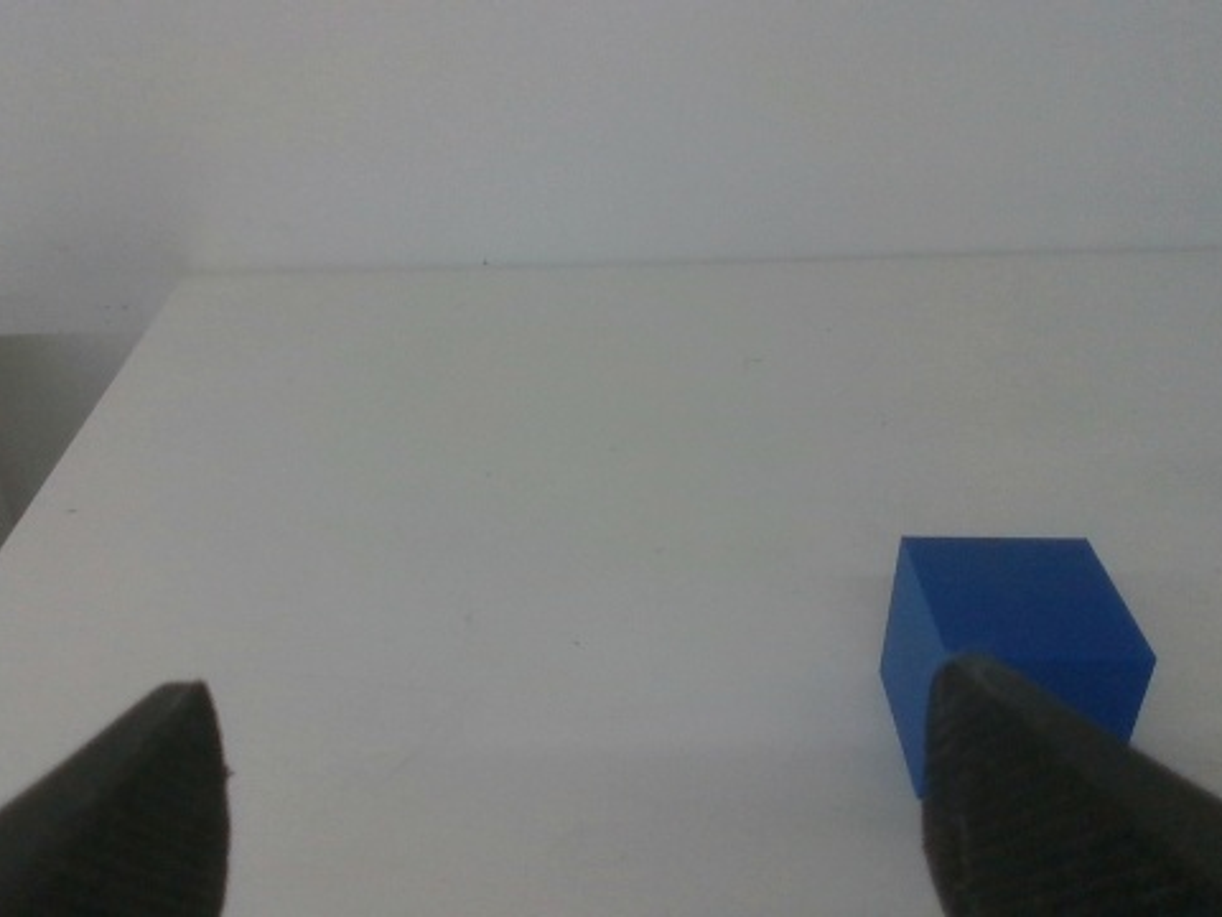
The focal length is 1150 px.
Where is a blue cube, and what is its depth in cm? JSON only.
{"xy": [1014, 599], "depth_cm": 29.9}
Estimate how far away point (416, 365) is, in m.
0.544
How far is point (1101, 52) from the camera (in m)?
0.564
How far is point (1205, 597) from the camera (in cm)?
38.0
